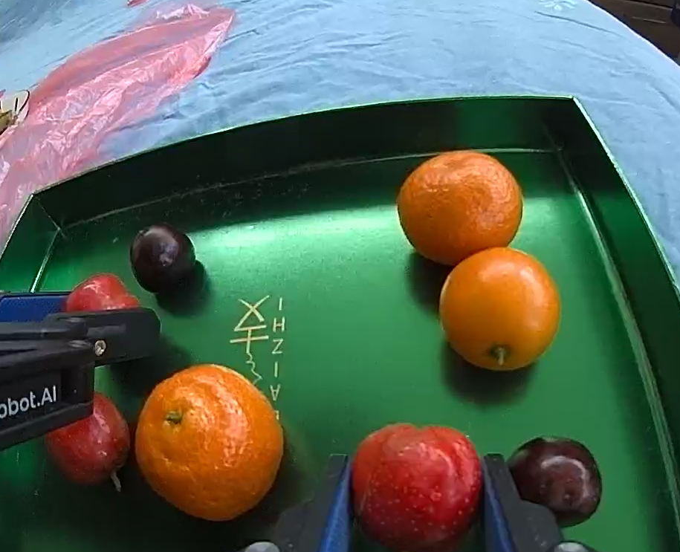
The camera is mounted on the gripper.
**Question:** Tell me: point column 101, row 93 or point column 306, row 236, which is nearer the camera?
**Answer:** point column 306, row 236

**Question:** When you look at this photo, can you tell me which of the two, point column 562, row 124 or point column 340, row 491, is positioned farther away from the camera that took it?
**Answer:** point column 562, row 124

**Question:** Is it more than 52 mm from the camera to point column 413, row 474? (yes/no)
**Answer:** Yes.

**Question:** Say how far point column 306, row 236 is from point column 413, row 474. Answer in millimeters. Leave out the unit.
**Answer:** 122

**Question:** Distance of point column 528, row 408 from the lens (millimeters)? Leave out the unit.
**Answer:** 133

**Question:** What's the z-distance of point column 448, row 286 from the camera (millimeters)? Leave out the unit.
**Answer:** 139

**Question:** How far is point column 528, row 408 located from point column 448, row 286 (millimeters)? Leave out the unit.
**Answer:** 48

